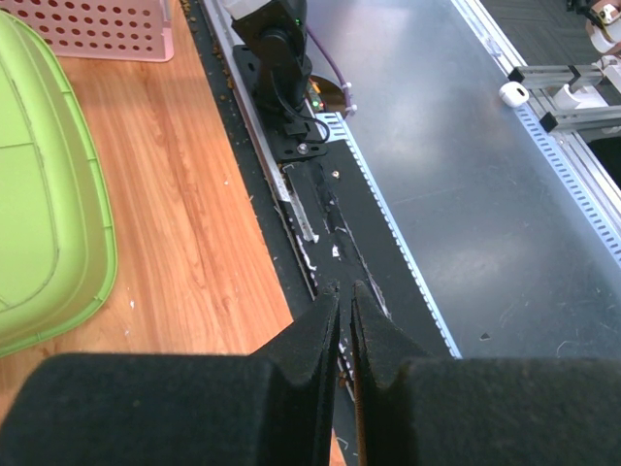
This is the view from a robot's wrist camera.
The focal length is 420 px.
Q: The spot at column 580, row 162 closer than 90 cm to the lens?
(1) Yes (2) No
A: (1) Yes
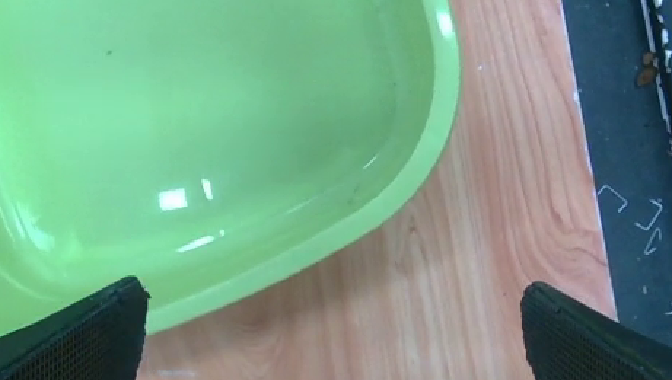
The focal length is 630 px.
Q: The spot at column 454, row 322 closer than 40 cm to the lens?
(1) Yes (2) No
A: (1) Yes
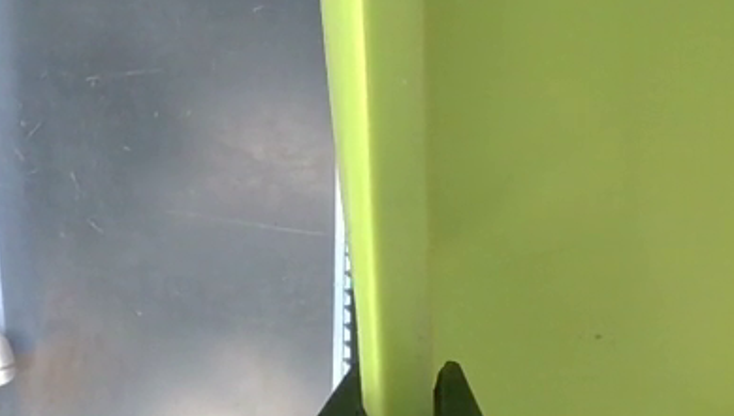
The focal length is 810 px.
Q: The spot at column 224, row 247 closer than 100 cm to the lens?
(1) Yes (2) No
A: (1) Yes
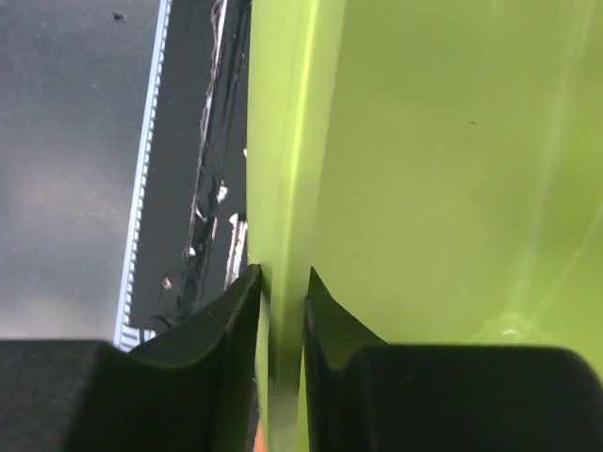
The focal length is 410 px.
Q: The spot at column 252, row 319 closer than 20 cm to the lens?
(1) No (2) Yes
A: (2) Yes
